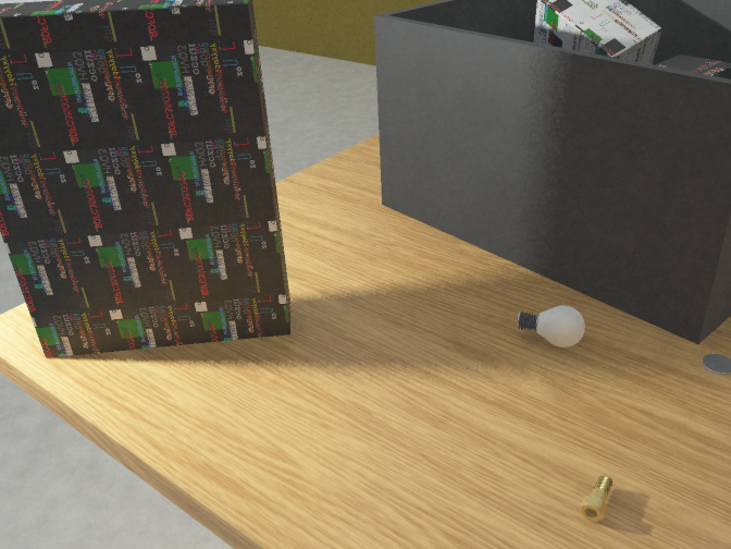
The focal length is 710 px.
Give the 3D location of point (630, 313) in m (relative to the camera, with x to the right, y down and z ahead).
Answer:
(0.241, 0.035, 0.637)

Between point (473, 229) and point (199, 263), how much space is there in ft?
0.99

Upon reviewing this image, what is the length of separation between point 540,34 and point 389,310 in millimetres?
388

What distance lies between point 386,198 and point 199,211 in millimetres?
323

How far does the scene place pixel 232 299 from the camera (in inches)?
24.11

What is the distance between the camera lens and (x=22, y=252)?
57.2 centimetres

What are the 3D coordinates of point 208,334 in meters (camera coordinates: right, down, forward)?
(-0.139, 0.053, 0.629)

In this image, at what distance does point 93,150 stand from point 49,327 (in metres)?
0.17

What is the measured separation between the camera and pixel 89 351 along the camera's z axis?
2.056ft

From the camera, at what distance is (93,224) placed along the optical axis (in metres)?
0.56

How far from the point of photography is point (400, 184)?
2.678 feet

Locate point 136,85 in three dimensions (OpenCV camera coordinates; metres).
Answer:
(-0.165, -0.136, 0.513)

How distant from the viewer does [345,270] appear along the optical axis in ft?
2.39

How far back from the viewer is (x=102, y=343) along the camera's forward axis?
62.4 cm

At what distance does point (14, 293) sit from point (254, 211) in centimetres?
195.2

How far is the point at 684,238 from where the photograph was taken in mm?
567

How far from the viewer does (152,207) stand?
0.56 metres
